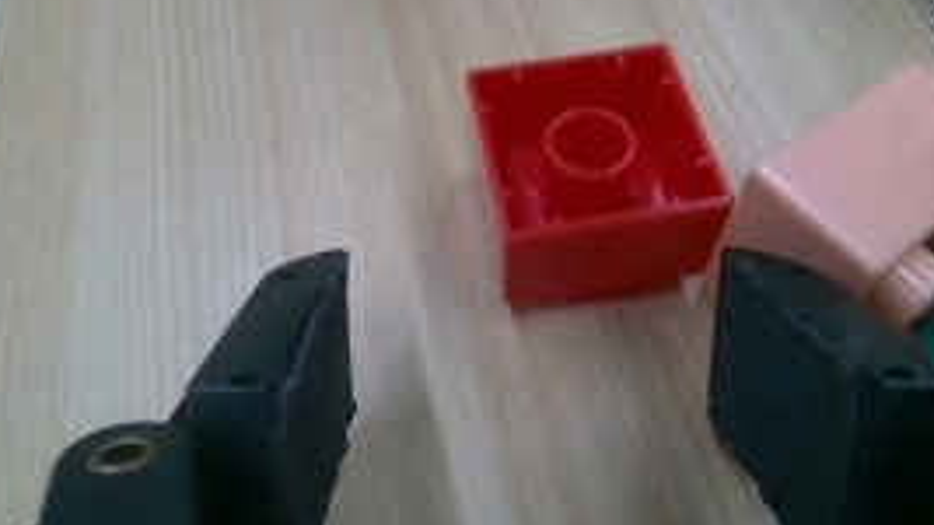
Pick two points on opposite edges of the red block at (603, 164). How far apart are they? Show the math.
Physical size: about 3.7 cm
Edges: (584, 57), (627, 294)
Apparent size = sqrt((627 - 584)^2 + (294 - 57)^2) = 241 px
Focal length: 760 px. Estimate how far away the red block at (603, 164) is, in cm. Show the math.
Distance from the camera = focal length * physical size / apparent size = 760 * 3.7 / 241 = 11.7 cm
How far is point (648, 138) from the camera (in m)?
0.124
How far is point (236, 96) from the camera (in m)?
0.148
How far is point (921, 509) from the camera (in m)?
0.066
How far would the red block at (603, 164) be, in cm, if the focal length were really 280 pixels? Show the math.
Distance from the camera = focal length * physical size / apparent size = 280 * 3.7 / 241 = 4.3 cm
